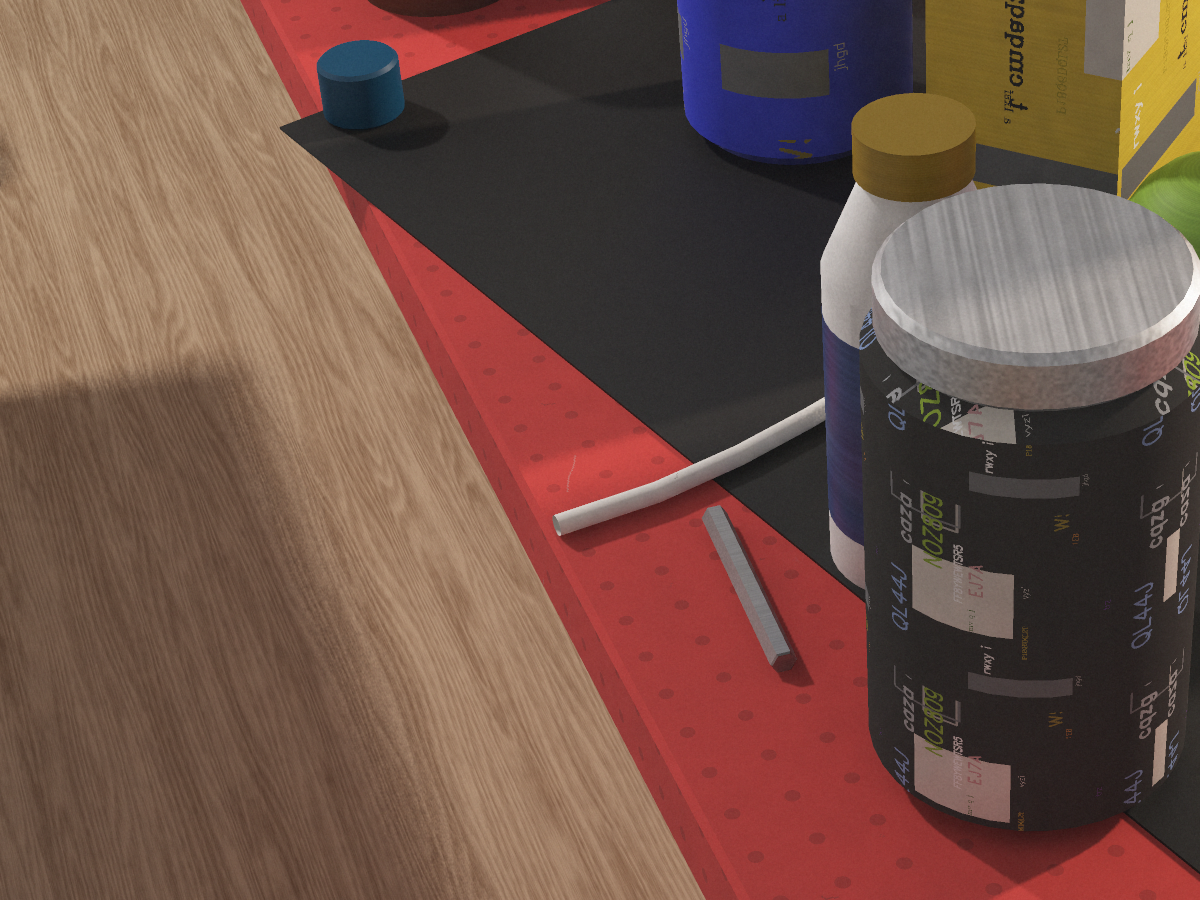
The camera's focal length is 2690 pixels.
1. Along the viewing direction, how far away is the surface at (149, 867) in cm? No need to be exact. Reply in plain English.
Depth: 171 cm.
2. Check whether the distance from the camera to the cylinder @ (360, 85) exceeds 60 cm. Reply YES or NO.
YES
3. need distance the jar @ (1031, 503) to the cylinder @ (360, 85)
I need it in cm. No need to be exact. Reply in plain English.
That's roughly 41 cm.
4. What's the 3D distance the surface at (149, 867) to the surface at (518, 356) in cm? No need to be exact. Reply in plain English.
approx 98 cm
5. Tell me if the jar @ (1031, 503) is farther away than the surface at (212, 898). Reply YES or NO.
NO
